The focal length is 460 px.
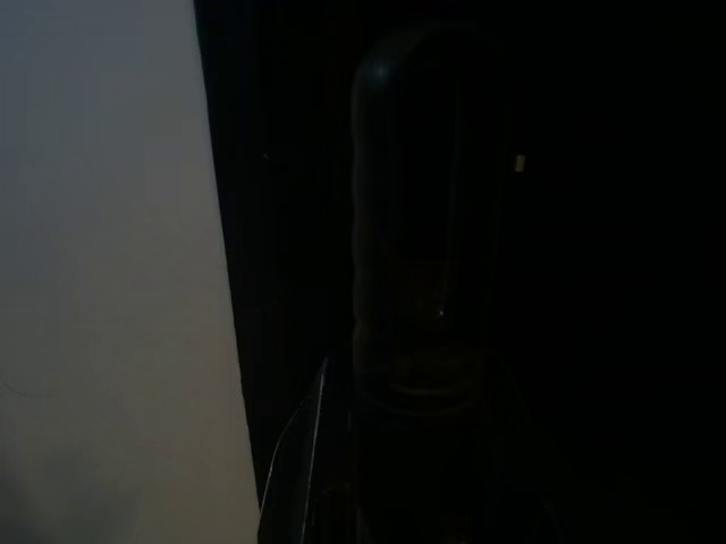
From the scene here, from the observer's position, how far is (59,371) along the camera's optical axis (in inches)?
13.36

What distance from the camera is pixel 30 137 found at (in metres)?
0.295

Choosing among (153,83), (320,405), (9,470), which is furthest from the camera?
(9,470)

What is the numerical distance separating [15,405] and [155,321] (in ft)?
0.496

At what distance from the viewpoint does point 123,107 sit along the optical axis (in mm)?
278

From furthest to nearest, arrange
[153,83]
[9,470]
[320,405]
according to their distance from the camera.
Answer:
[9,470], [153,83], [320,405]

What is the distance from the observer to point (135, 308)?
12.38 inches

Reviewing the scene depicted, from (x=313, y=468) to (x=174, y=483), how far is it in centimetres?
34.3

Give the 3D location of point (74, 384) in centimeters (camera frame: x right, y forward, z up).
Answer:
(-21.6, 34.0, -8.8)

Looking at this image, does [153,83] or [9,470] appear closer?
[153,83]

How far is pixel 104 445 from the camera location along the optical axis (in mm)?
351

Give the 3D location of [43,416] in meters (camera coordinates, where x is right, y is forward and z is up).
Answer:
(-0.248, 0.353, -0.116)

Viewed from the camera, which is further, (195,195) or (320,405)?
(195,195)

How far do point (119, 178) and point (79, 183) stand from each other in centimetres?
3.0

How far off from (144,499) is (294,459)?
36.5 centimetres

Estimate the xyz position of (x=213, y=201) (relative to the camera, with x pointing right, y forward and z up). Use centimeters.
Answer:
(-9.4, 28.7, 4.1)

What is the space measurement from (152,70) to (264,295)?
0.485ft

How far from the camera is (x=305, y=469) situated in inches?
2.62

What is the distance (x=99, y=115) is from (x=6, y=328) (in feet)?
0.593

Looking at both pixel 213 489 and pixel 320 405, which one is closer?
pixel 320 405

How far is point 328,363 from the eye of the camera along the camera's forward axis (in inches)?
3.10

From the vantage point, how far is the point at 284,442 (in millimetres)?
73

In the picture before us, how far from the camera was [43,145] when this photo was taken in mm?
295
